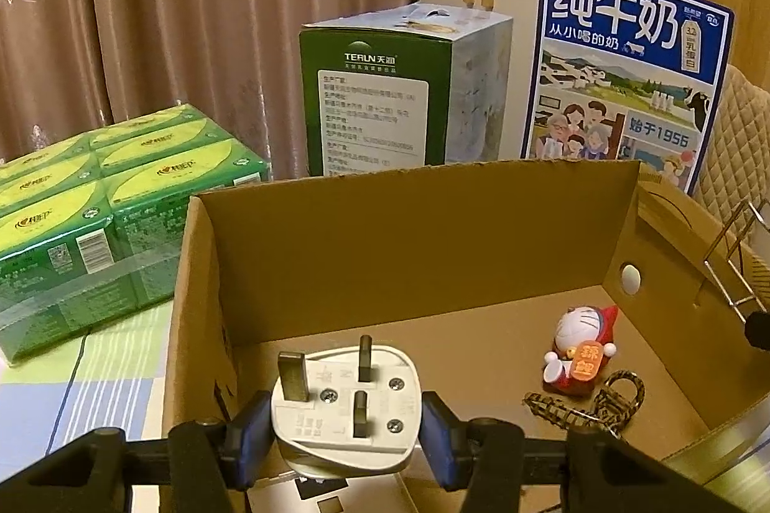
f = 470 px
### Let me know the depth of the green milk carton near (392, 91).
Roughly 32.6cm from the viewpoint.

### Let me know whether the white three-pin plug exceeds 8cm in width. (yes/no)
No.

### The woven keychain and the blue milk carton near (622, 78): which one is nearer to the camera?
The woven keychain is nearer.

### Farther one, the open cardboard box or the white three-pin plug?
the open cardboard box

